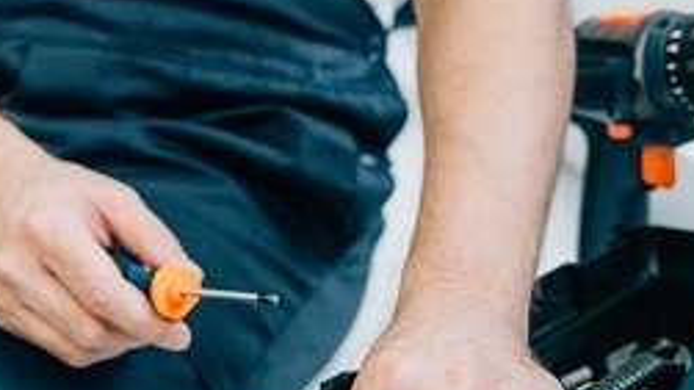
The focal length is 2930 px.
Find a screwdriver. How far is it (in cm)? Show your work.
Location: (178, 286)
Endpoints: (114, 261), (277, 302)
Span in the image = sqrt((277 - 114)**2 + (302 - 261)**2) = 168 px
True span ~ 8.6 cm
Depth = focal length * true span / span in the image = 2930 * 8.6 / 168 = 150.0 cm
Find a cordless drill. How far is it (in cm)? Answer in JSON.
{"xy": [676, 89], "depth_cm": 169.7}
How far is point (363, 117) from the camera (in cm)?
176.7
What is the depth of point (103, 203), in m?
1.540
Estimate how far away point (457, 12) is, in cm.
160.2
